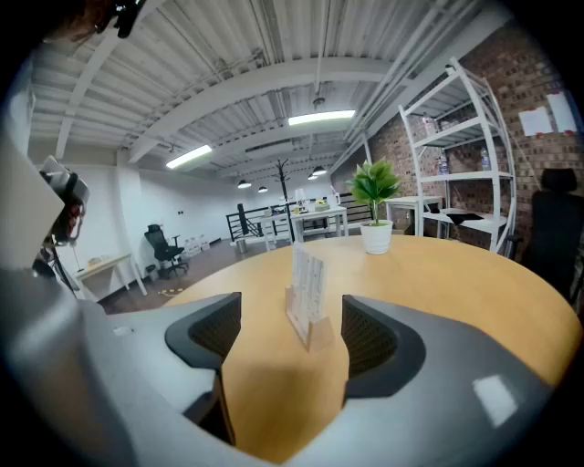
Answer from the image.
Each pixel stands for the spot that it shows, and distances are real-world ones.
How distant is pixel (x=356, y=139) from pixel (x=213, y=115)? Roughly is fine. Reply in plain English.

It's about 3.9 meters.

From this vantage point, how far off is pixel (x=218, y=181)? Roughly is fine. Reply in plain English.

Maybe 5.5 meters.

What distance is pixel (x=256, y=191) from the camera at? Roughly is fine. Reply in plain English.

Depth: 5.1 meters.

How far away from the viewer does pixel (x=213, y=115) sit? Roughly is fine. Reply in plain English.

2.1 meters.

